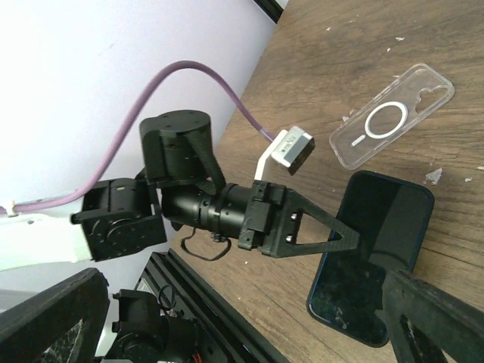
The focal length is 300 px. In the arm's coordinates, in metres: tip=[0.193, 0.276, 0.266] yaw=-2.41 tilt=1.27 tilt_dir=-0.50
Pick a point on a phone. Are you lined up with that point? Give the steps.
Phone: pixel (372, 265)
Where the gripper would land if lowered vertically: below the picture
Gap right in the picture ≈ -0.037 m
Gap up in the picture ≈ 0.077 m
Picture right, in the arm's axes = (cos(yaw), sin(yaw)) = (cos(-2.41), sin(-2.41)) = (-0.744, -0.668)
Picture up, in the arm's axes = (-sin(yaw), cos(yaw)) = (0.668, -0.744)
Move = gap right × picture right + gap up × picture up = -0.037 × (-0.744, -0.668) + 0.077 × (0.668, -0.744) = (0.079, -0.033) m
Goal = tip + move = (0.193, 0.276) + (0.079, -0.033) = (0.272, 0.243) m
Length of the move = √(0.079² + (-0.033)²) = 0.086 m
Lined up (within 0.02 m)? 0.086 ≥ 0.02, so no
